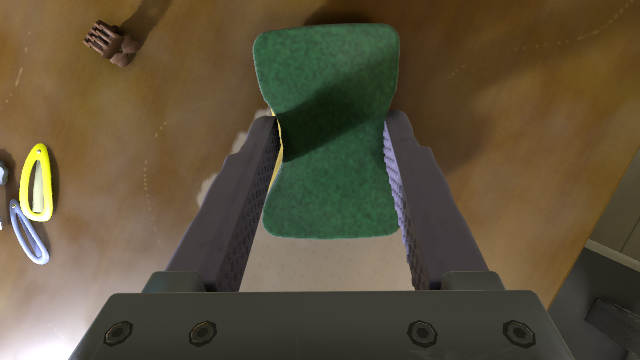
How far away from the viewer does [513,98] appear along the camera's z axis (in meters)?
0.175

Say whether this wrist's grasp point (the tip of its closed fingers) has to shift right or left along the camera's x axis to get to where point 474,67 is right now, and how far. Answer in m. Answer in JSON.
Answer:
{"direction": "right", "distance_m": 0.075}

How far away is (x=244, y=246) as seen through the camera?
0.105 m

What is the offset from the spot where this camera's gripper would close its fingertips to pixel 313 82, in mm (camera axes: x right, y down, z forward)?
(-8, -18, -17)

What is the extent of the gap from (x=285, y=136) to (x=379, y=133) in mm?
43

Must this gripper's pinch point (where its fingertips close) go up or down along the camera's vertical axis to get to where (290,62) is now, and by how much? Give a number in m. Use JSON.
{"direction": "up", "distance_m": 0.027}

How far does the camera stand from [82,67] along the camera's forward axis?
0.190 m

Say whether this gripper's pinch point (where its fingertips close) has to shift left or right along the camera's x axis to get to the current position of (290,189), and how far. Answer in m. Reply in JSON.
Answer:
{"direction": "left", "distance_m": 0.018}

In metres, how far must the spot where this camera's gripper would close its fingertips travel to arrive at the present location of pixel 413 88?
0.051

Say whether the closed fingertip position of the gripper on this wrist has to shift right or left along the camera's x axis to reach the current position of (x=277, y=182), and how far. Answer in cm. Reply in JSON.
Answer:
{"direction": "left", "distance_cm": 2.4}

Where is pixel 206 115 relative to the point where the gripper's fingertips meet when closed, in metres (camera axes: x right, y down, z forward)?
(-0.068, -0.011, 0.021)

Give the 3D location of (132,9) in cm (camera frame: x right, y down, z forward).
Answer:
(-10.3, -9.3, 18.5)

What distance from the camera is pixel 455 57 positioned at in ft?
0.574

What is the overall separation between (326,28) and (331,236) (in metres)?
0.092

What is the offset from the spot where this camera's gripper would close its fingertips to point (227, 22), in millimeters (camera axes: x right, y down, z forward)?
(-54, -60, 16)

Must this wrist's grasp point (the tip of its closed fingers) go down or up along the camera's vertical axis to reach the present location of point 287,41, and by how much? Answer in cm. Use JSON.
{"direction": "up", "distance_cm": 3.6}

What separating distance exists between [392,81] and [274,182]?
7.0 cm

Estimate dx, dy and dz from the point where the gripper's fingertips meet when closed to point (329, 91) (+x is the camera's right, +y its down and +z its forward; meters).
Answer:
(-0.001, -0.014, -0.017)

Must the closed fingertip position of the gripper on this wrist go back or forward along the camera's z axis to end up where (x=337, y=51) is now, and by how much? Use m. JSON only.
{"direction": "back", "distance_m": 0.019}

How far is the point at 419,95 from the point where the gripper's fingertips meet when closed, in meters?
0.053
